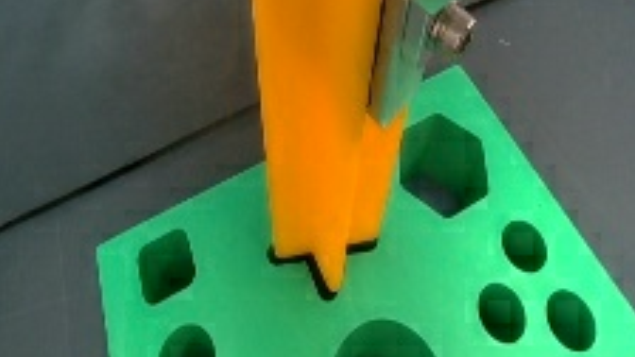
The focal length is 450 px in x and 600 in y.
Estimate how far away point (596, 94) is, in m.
0.33
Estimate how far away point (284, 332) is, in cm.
20.6
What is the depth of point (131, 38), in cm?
29.9
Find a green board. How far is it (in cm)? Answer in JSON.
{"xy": [523, 355], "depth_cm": 19.6}
